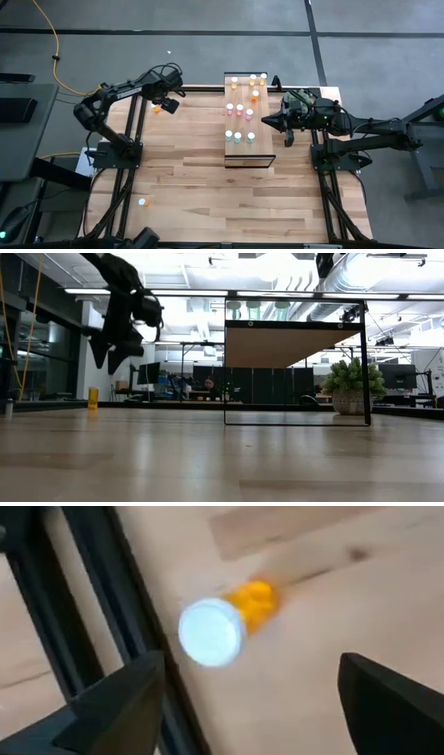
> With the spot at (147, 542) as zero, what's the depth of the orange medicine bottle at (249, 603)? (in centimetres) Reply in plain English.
That's about -3.8 cm.
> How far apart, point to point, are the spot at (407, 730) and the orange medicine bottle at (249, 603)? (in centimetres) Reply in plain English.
Approximately 11.2 cm.
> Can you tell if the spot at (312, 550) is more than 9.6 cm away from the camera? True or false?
True
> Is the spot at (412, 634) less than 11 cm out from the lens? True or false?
False
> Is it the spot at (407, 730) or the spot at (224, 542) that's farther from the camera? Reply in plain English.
The spot at (224, 542) is the more distant one.
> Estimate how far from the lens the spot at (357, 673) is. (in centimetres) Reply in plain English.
I'd say 9.4 cm.
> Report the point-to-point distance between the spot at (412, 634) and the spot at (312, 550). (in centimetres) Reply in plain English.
It's about 5.9 cm.
